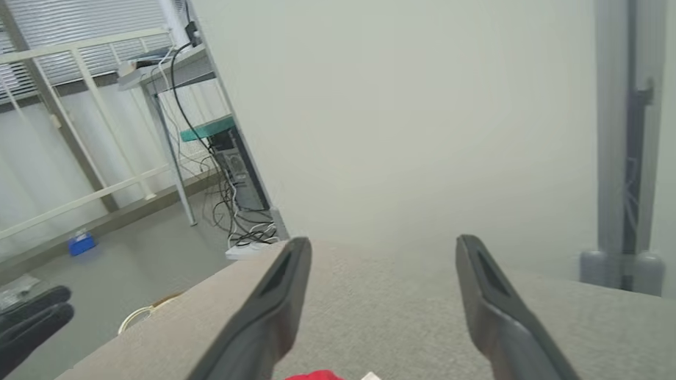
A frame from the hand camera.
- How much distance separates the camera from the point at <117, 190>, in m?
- I'd say 2.811 m.
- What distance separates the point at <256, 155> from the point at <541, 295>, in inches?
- Somewhere around 39.1 in.
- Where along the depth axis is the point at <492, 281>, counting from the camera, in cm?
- Depth: 8.3 cm.
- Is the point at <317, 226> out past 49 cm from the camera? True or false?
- true
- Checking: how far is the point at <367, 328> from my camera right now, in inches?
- Its depth is about 13.5 in.
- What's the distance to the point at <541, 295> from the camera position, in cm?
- Estimated at 32.1 cm.
